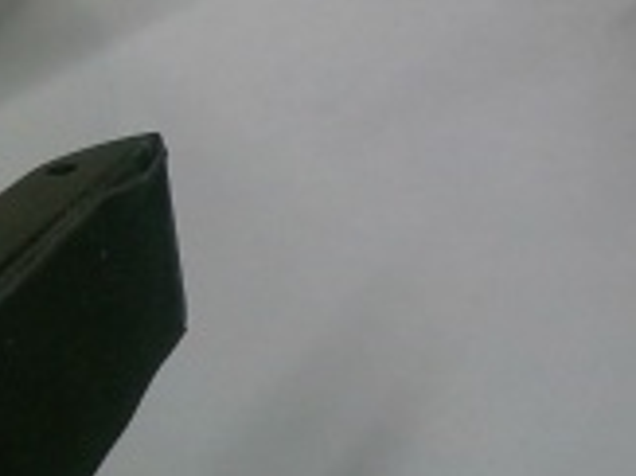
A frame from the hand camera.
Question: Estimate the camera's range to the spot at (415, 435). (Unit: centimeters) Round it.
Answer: Approx. 18 centimeters.

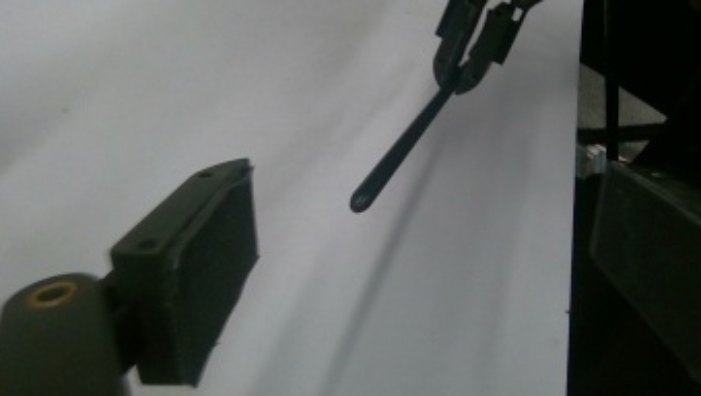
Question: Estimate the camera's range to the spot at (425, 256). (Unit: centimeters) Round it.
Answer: Approx. 22 centimeters.

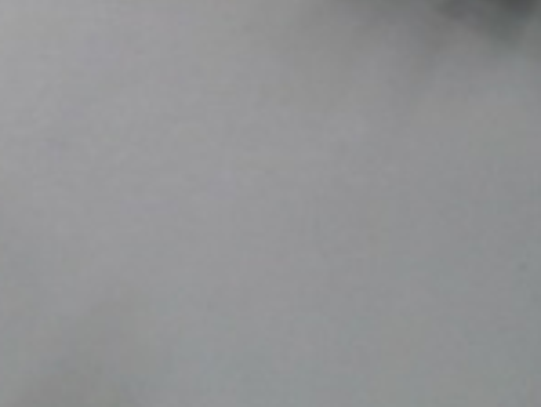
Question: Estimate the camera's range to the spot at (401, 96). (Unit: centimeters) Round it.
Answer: Approx. 32 centimeters.

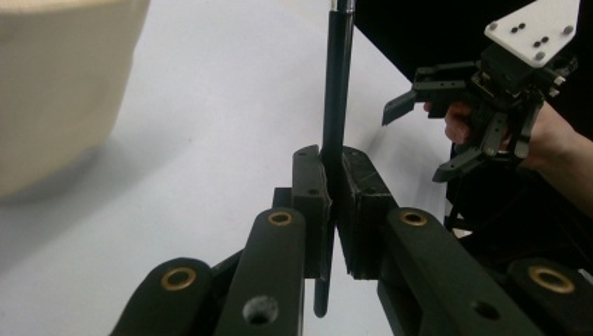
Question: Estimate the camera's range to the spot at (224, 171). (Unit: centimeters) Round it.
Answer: Approx. 22 centimeters.

